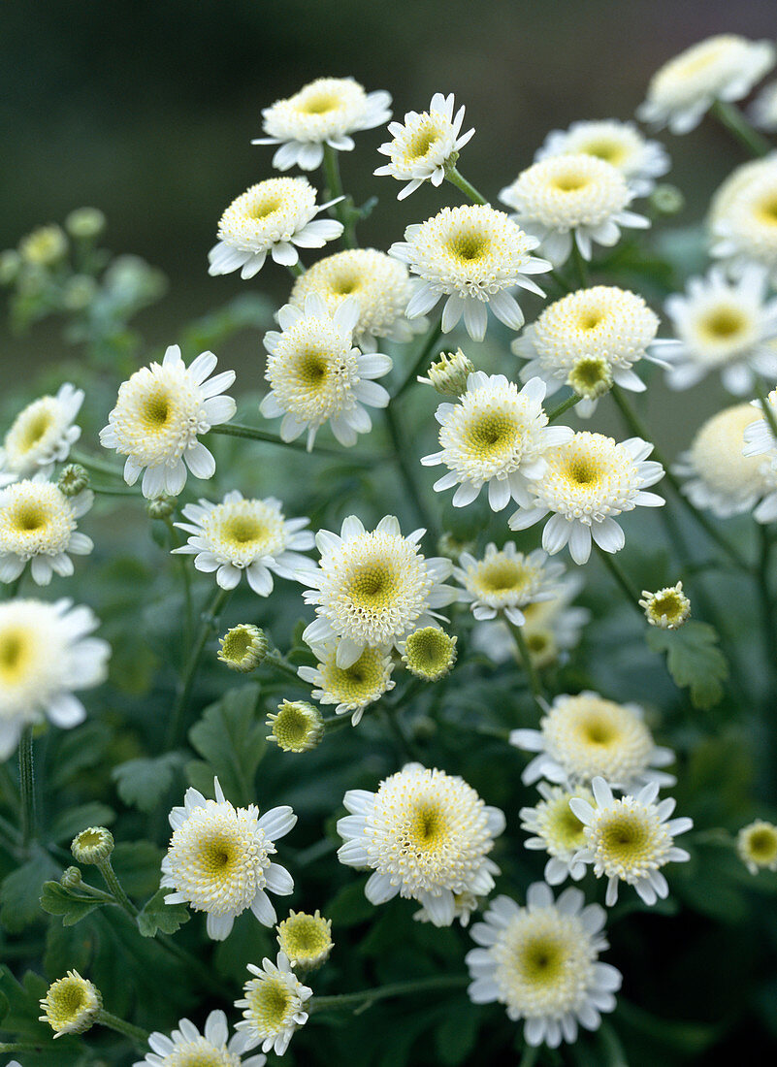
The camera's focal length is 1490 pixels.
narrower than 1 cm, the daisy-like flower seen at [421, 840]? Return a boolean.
False
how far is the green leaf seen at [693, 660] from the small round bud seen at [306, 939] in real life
7 cm
